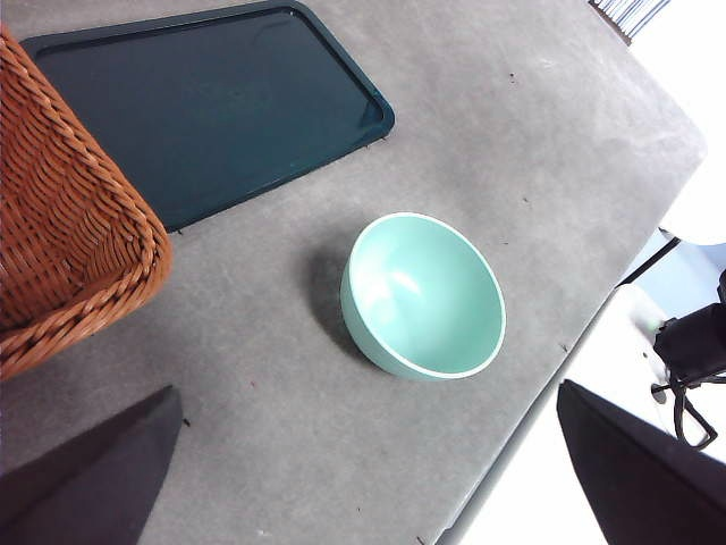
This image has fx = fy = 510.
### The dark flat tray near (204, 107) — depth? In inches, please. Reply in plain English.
From the viewpoint of this photo, the dark flat tray near (204, 107) is 15.4 inches away.

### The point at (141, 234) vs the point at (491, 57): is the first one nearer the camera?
Yes

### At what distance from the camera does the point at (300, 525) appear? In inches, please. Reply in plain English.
The photo places the point at (300, 525) at a depth of 11.4 inches.

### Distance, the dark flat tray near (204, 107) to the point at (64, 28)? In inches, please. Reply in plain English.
The direct distance between the dark flat tray near (204, 107) and the point at (64, 28) works out to 4.2 inches.

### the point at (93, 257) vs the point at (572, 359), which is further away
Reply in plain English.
Comparing how far the point at (93, 257) and the point at (572, 359) are from the camera, the farther is the point at (572, 359).

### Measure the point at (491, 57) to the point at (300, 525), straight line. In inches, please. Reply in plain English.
Taking depth into account, the point at (491, 57) and the point at (300, 525) are 22.3 inches apart.

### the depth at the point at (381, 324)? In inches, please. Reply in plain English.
The range from the camera to the point at (381, 324) is 14.9 inches.

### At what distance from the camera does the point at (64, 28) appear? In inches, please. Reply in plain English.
The camera depth at the point at (64, 28) is 14.5 inches.

